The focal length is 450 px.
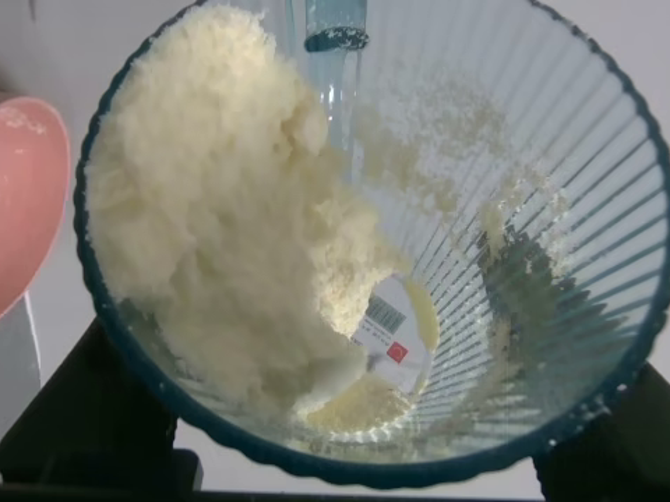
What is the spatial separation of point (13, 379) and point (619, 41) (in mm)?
654

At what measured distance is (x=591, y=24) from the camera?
10.95 inches

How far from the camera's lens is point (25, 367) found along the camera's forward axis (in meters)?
0.528

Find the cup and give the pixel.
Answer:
[546, 195]

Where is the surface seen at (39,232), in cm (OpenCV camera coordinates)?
(-22.1, -1.4, 32.3)

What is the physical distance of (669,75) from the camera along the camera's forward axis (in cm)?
29.3

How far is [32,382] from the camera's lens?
562 millimetres

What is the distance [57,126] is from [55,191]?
55mm

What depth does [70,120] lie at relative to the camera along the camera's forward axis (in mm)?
321

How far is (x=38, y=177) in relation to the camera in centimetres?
31.4

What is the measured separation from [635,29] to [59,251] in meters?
0.482

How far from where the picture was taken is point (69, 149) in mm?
316

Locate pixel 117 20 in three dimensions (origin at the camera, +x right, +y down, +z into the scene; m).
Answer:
(-0.137, -0.146, 0.277)

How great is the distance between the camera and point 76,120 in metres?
0.320
